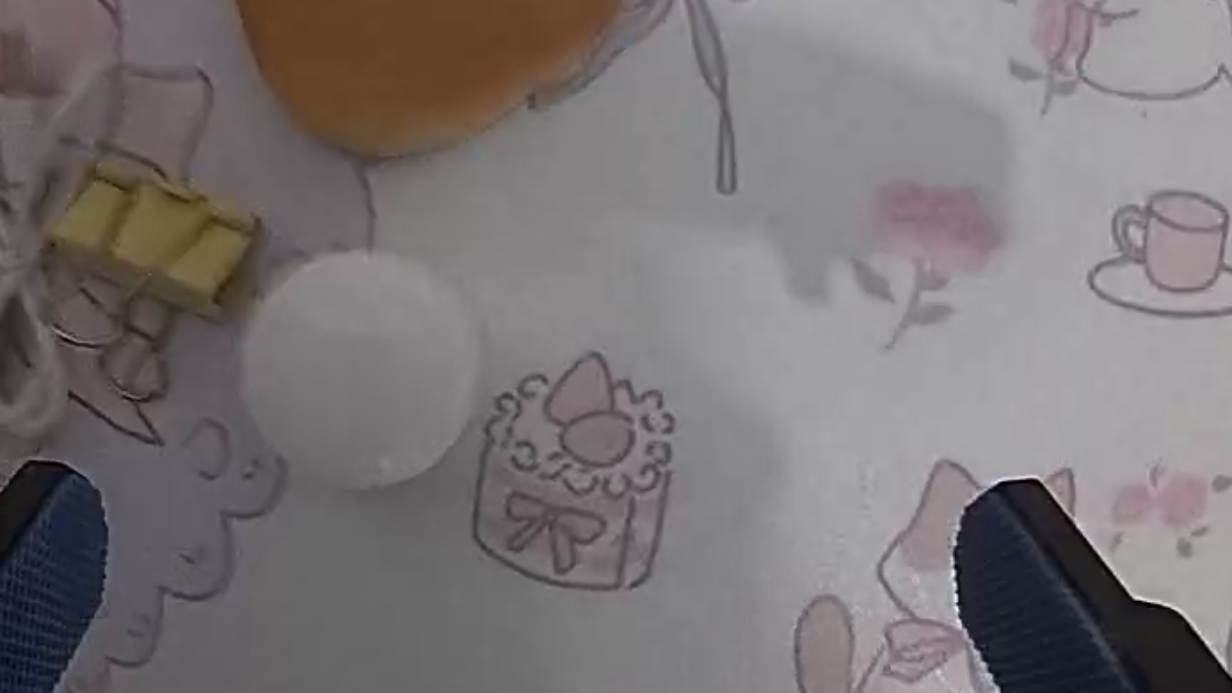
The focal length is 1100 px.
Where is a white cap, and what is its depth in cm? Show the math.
Position in the image: (363, 370)
Endpoints: (241, 378), (482, 362)
Span in pixels = sqrt((482 - 241)^2 + (378 - 362)^2) = 242 px
Real span: about 3.7 cm
Distance from the camera = focal length * real span / span in pixels = 1100 * 3.7 / 242 = 16.8 cm
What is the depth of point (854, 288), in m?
0.161
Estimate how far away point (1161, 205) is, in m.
0.156
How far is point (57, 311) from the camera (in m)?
0.174
